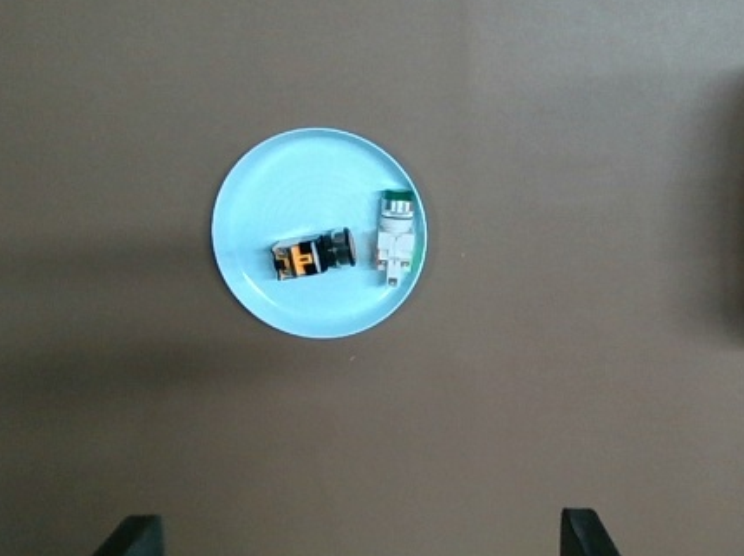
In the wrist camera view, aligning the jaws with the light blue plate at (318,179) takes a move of 7.0 cm left and 10.6 cm up.
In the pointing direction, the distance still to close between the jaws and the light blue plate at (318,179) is 42.7 cm.
